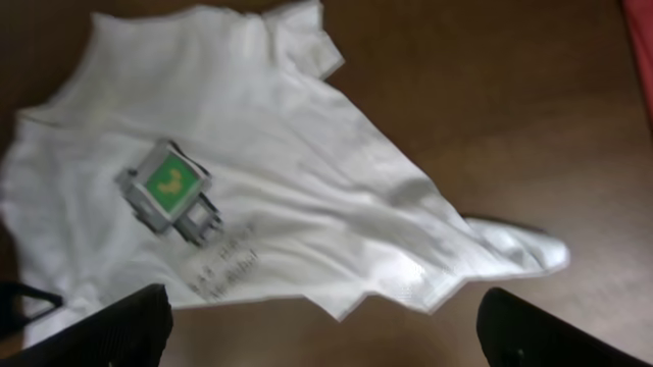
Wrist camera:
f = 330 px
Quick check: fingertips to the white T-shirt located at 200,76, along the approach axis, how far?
35.8 centimeters.
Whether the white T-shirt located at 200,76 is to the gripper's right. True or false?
False.
